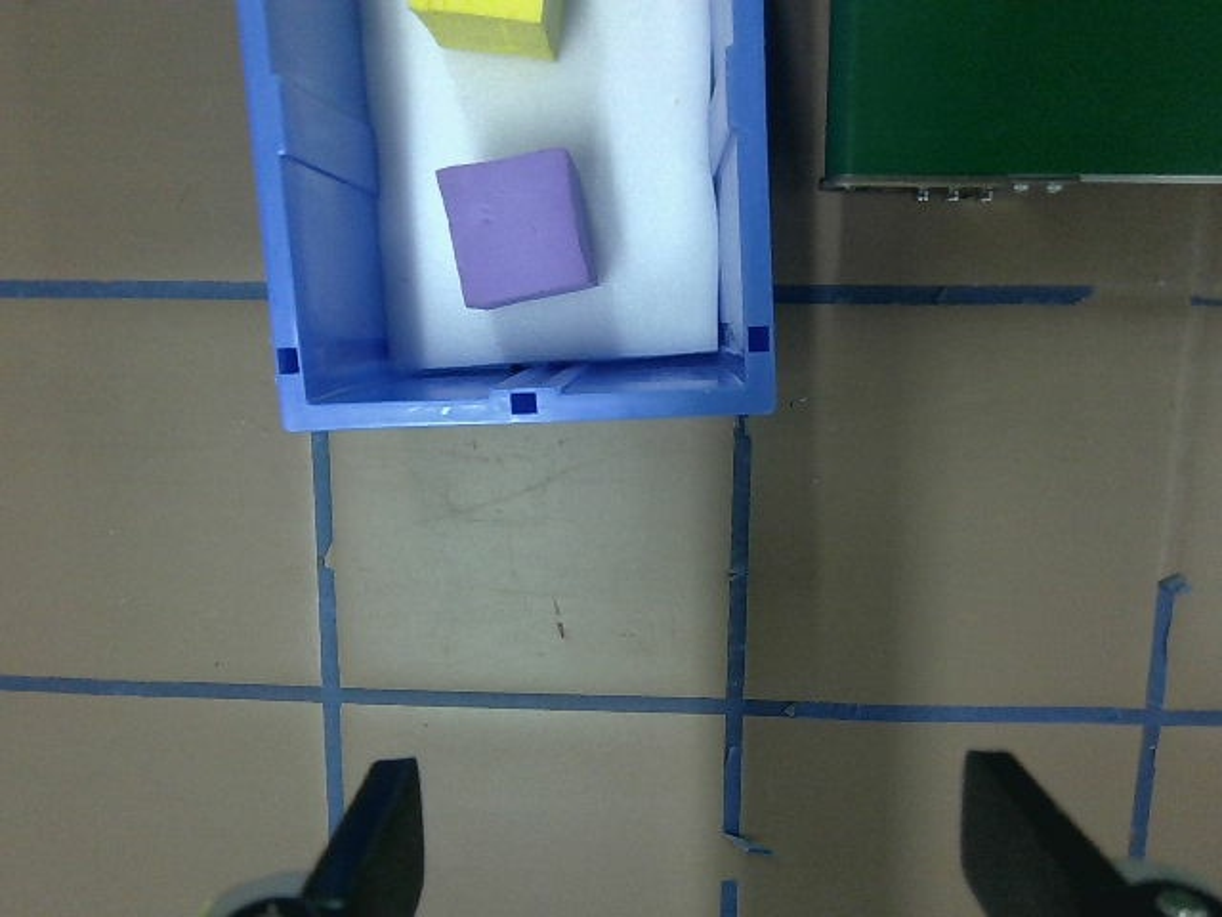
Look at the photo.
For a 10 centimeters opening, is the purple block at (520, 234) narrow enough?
yes
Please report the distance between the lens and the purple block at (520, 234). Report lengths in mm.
420 millimeters
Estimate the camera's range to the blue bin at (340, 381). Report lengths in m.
0.409 meters
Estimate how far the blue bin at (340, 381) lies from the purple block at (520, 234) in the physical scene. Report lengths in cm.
10.9 centimeters
